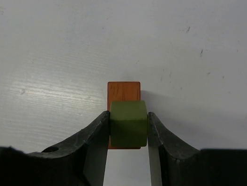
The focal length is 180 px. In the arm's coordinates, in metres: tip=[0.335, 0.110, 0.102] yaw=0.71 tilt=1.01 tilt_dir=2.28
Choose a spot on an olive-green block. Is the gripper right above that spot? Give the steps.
Olive-green block: at (129, 123)
Going straight down, the gripper lands at: (128, 116)
Error right in the image ≈ 0.000 m
Error up in the image ≈ -0.006 m
Image right, in the arm's axes = (cos(yaw), sin(yaw)) = (cos(0.71), sin(0.71)) = (0.758, 0.652)
Image up, in the arm's axes = (-sin(yaw), cos(yaw)) = (-0.652, 0.758)
Move = error right × image right + error up × image up = 0.000 × (0.758, 0.652) + (-0.006) × (-0.652, 0.758) = (0.004, -0.005) m
New position = tip + move = (0.335, 0.110) + (0.004, -0.005) = (0.339, 0.105) m
Distance to move = √(0.004² + (-0.005)²) = 0.006 m
Lined up (within 0.02 m)? 0.006 < 0.02, so yes
